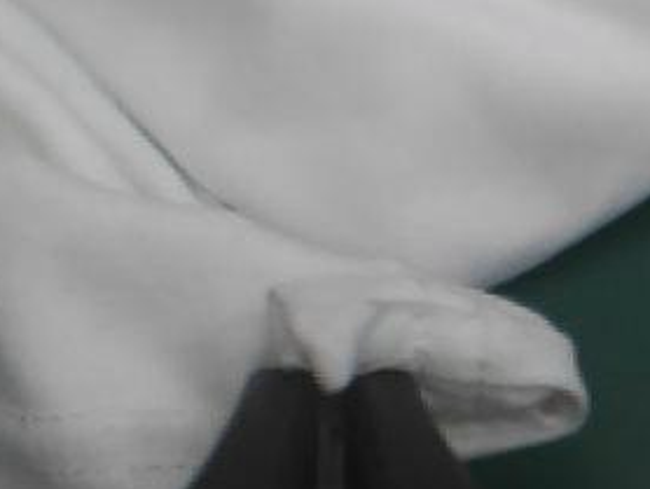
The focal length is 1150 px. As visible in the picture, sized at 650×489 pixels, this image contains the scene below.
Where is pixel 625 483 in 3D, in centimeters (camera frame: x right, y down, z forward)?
(4.3, 3.4, 17.0)

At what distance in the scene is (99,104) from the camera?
18.2cm

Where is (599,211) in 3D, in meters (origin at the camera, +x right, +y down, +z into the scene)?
(0.041, -0.005, 0.174)

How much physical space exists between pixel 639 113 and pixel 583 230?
0.064 ft

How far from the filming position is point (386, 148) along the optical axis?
0.570ft

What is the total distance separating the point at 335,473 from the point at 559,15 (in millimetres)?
93

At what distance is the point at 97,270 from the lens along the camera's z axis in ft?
0.529

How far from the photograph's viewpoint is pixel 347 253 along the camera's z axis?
174 millimetres

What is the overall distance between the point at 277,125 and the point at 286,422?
80mm

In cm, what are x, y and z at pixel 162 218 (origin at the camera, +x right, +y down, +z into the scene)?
(-2.3, -0.4, 16.2)

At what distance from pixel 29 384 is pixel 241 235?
3.5 centimetres

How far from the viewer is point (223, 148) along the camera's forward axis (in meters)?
0.179

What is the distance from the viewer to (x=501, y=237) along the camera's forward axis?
0.570 ft

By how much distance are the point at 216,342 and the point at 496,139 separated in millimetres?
52

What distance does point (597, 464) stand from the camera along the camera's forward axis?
17.1 centimetres

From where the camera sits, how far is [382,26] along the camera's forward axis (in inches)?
6.83

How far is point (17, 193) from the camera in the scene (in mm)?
168
